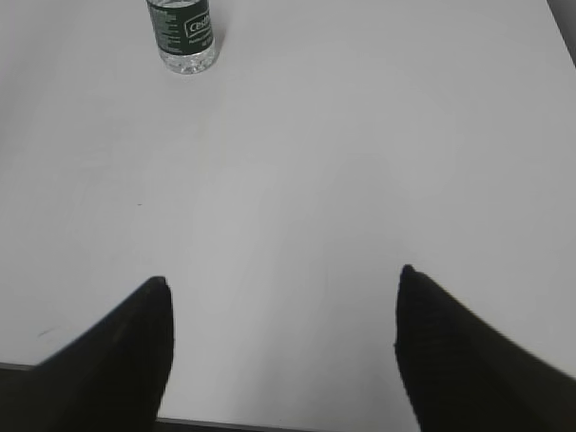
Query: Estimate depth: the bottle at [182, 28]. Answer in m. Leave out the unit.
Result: 0.458
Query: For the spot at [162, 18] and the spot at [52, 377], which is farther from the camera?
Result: spot at [162, 18]
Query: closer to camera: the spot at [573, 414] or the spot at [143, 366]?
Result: spot at [573, 414]
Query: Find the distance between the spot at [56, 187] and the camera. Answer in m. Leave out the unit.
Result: 0.416
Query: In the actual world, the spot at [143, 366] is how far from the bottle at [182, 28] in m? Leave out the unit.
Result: 0.427
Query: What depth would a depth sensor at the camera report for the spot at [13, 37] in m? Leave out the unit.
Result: 0.534
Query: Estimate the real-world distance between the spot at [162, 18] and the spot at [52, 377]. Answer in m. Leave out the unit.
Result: 0.438
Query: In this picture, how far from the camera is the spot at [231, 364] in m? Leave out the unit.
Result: 0.334
